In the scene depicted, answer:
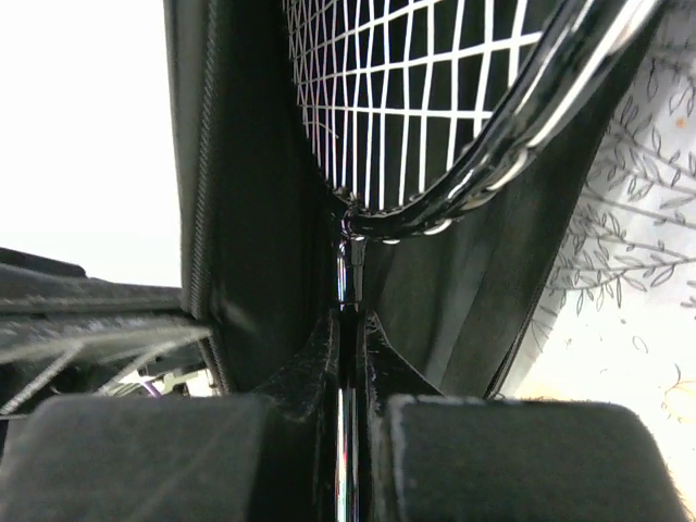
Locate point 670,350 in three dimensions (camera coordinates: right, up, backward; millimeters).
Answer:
(96, -26, -127)

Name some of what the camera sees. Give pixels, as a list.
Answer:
- racket [345, 277]

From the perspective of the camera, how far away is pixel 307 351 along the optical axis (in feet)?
0.335

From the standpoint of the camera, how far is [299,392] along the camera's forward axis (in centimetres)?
7.8

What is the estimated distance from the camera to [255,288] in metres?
0.140

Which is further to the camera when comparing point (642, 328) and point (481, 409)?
point (642, 328)

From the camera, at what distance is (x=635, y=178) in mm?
126

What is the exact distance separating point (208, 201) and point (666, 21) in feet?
0.425

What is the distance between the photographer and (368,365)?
92 mm

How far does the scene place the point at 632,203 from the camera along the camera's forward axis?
12.8 cm

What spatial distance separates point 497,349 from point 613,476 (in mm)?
162

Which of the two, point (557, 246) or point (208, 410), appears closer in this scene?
point (208, 410)

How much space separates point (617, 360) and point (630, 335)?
0.43 inches

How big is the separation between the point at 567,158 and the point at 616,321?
0.057 metres

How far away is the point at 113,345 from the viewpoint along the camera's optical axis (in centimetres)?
12.5

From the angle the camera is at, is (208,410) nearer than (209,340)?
Yes

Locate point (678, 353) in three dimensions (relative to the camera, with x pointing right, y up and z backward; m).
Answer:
(0.097, -0.026, -0.125)

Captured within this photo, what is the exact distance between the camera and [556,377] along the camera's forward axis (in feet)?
0.547
